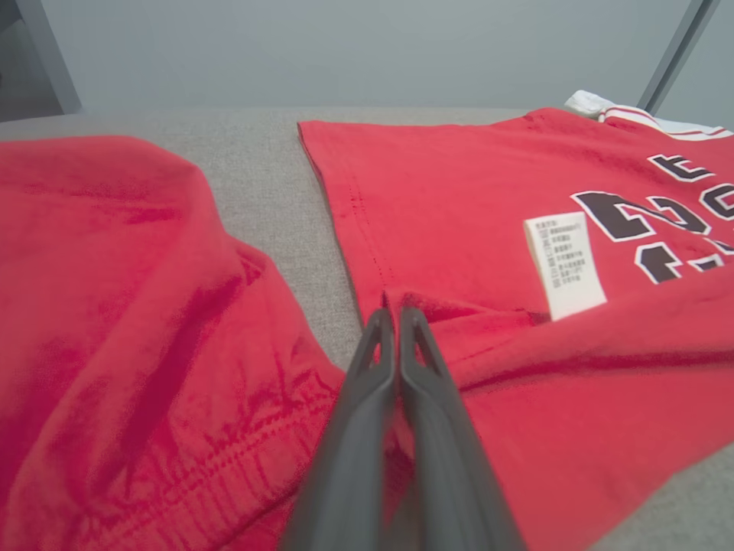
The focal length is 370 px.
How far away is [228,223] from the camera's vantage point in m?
0.188

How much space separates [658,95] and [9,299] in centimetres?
96.3

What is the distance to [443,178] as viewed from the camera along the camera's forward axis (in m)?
0.226

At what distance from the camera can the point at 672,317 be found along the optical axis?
14.0 centimetres

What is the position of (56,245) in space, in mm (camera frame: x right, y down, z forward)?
(-88, -9, 112)

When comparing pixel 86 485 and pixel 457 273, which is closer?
pixel 86 485

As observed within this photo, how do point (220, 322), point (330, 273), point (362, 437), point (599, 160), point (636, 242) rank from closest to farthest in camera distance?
point (362, 437) < point (220, 322) < point (330, 273) < point (636, 242) < point (599, 160)

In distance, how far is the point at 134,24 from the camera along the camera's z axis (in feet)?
1.601

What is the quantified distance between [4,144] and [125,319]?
8.3 centimetres

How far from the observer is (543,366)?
129 mm

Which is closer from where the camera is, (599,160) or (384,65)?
(599,160)

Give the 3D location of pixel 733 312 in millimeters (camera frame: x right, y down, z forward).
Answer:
(157, 15, 142)

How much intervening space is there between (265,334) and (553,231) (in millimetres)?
154

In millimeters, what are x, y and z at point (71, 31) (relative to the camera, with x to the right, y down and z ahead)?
(-359, -297, 481)

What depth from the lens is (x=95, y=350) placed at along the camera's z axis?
93 mm

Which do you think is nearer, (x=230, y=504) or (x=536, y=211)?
(x=230, y=504)

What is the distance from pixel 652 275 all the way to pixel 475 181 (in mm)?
108

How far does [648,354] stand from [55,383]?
183 millimetres

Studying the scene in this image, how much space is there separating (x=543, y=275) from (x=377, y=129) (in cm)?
16.3

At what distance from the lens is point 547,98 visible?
65.3 cm

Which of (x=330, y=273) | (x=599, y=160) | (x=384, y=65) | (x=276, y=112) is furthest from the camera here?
(x=384, y=65)

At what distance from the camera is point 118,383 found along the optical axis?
88 mm

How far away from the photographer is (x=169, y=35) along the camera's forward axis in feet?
1.654
